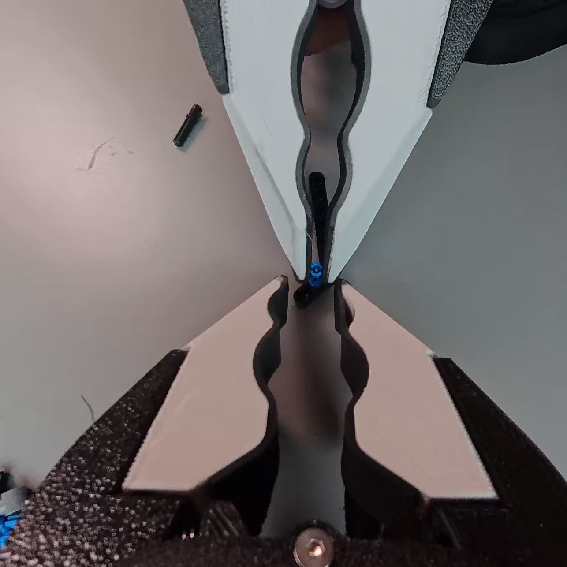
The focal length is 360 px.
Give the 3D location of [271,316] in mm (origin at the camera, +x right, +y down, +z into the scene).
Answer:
(-3, 11, 112)

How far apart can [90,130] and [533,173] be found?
227 mm

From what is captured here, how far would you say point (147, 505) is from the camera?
5.9 cm

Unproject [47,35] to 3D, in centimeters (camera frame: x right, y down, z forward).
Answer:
(-12.9, -13.5, 22.5)

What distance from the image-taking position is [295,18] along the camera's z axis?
10.5 cm

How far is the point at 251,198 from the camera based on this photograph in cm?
18.1

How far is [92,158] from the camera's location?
194 mm

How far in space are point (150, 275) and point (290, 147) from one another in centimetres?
9.2

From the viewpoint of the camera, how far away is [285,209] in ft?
0.400

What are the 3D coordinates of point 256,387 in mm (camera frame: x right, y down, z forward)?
(-6, 25, 83)

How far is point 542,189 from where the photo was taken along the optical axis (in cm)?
17.3

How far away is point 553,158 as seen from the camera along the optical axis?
17.9cm

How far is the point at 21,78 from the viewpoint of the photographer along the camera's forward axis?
0.215 metres

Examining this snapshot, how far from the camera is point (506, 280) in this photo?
15.7 cm
